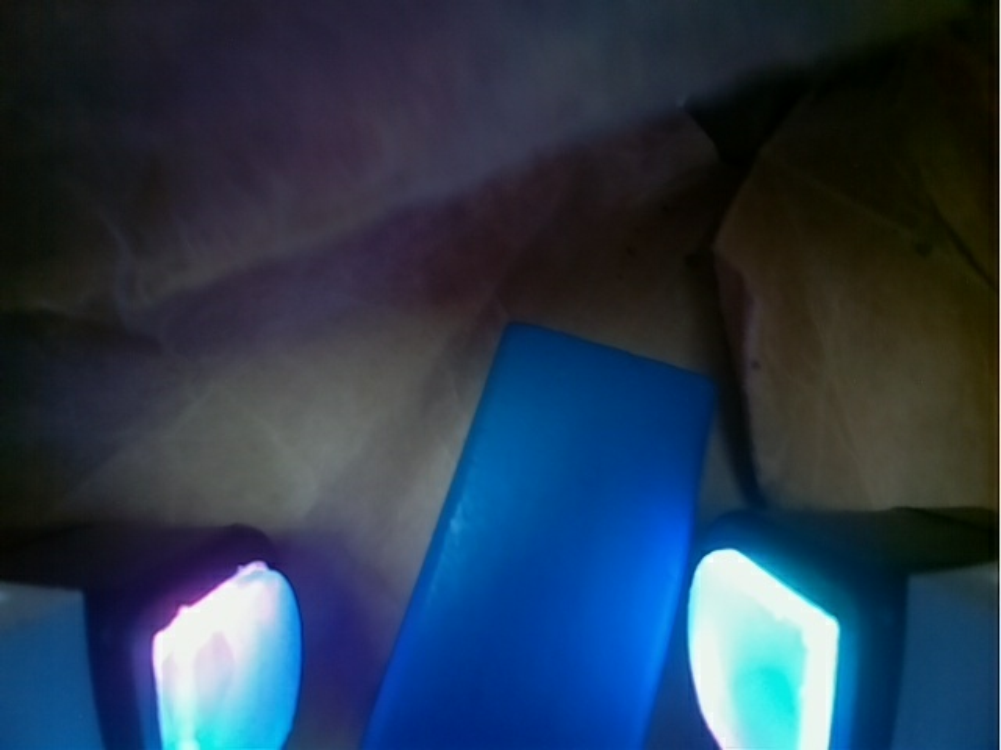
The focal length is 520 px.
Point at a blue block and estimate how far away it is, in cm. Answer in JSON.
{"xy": [548, 547], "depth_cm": 6.0}
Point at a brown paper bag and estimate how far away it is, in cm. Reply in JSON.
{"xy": [315, 392], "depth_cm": 7.3}
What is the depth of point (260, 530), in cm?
7.0
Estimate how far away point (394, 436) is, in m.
0.077
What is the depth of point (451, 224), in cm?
7.7
